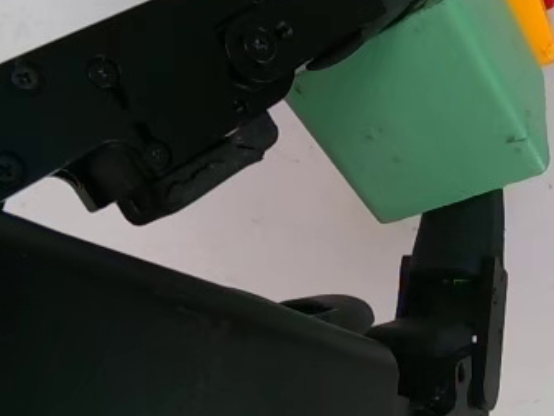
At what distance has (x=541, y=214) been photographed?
0.327m

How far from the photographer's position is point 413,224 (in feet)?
1.156

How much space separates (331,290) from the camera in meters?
0.398

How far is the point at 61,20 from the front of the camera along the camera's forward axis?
0.332 metres

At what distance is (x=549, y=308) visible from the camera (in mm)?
361

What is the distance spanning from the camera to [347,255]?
0.378 metres

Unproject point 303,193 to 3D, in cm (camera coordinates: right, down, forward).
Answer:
(1.5, -0.8, 35.9)

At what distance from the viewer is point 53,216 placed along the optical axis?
1.372 feet

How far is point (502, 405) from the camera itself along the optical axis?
0.418 m

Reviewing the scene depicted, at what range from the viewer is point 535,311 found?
1.200ft
